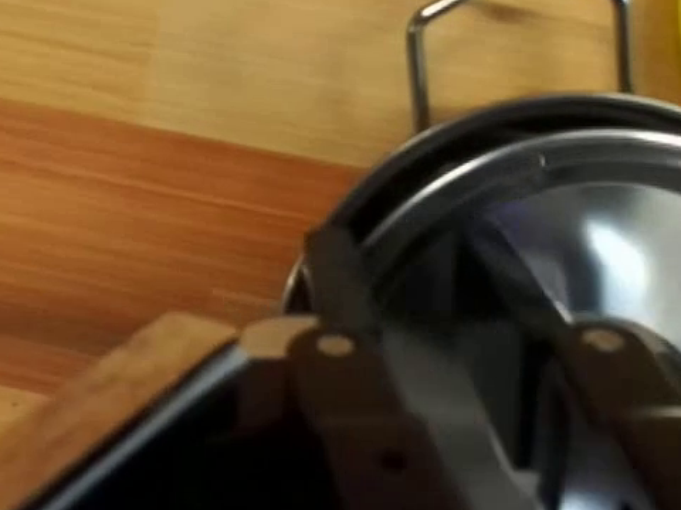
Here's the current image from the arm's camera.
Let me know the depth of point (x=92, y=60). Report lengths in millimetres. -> 206 mm
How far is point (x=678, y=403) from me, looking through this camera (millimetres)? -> 113 mm
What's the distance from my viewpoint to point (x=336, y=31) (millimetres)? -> 206 mm
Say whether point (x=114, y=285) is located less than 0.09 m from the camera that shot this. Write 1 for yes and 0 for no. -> 0
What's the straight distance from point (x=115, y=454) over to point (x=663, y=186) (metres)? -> 0.101 m
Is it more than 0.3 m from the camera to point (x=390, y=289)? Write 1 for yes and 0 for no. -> 0
